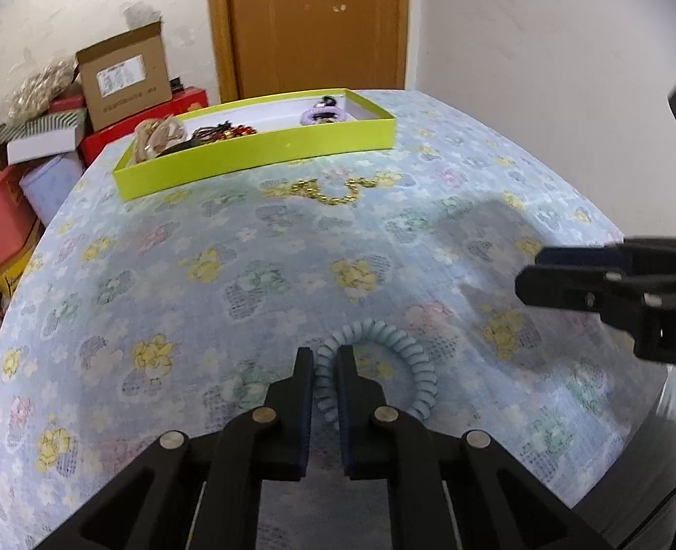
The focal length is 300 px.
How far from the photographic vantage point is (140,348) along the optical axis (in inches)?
5.06

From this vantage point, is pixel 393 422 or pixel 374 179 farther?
pixel 374 179

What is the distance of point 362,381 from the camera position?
9.6 centimetres

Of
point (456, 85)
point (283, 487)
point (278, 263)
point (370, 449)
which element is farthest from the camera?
point (456, 85)

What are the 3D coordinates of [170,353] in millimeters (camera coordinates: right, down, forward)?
(-82, 39, 129)

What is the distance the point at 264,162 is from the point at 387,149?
0.413 feet

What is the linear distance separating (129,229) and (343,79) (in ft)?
3.946

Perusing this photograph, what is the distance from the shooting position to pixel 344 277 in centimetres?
16.5

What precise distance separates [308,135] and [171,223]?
5.60 inches

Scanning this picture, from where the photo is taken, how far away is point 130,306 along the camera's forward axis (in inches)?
5.77

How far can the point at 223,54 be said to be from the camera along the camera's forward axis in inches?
29.59

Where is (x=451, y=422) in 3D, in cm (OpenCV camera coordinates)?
(4.8, 6.2, 10.9)

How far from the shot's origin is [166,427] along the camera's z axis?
0.103 m

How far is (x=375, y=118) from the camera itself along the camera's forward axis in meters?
0.306

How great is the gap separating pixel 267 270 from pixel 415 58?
5.201ft

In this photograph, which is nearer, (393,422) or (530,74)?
(393,422)

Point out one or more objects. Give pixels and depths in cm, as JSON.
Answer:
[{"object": "flowery blue tablecloth", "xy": [230, 254], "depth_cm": 17.7}, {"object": "long lime-green cardboard tray", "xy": [254, 161], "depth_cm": 25.4}]

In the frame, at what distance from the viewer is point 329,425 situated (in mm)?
110
